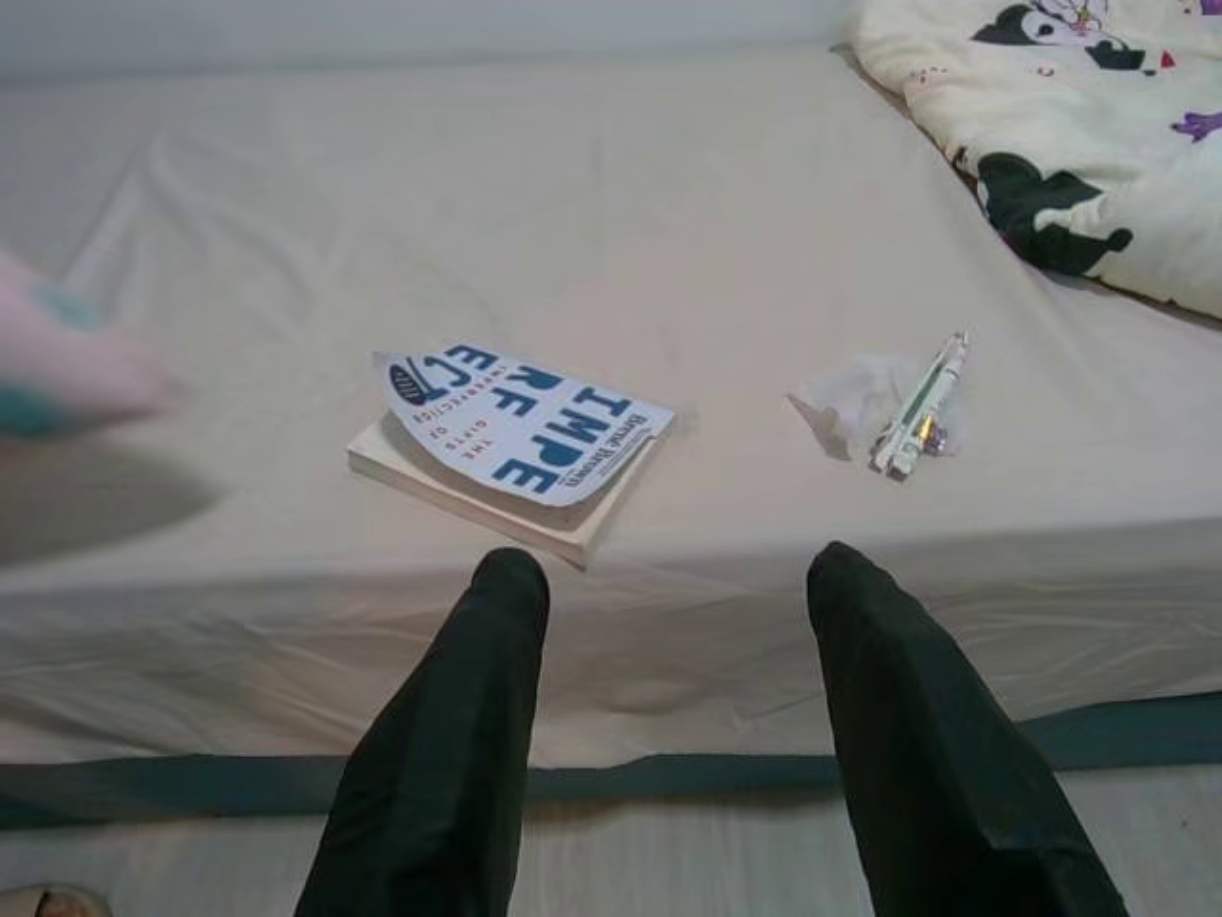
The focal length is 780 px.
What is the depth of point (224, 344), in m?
0.668
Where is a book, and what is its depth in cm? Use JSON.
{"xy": [527, 449], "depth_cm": 53.4}
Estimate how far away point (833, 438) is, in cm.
56.1
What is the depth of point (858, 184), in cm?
79.1
